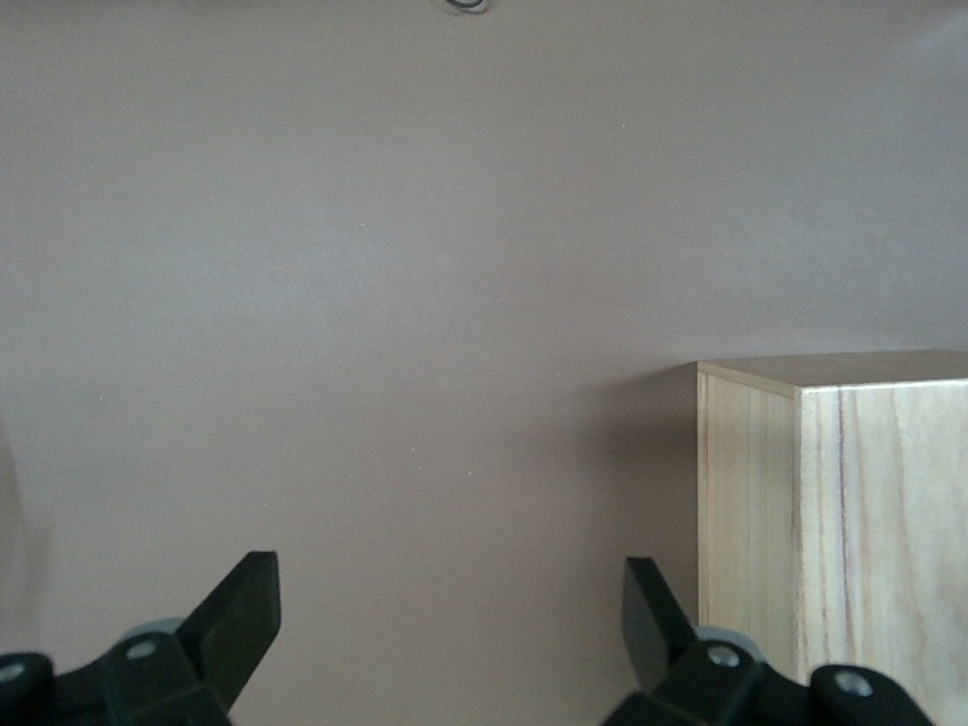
Seen from the camera, the wooden box near 847,501 lies at a depth of 42.3 cm.
For alignment with the wooden box near 847,501, the direction of travel is right.
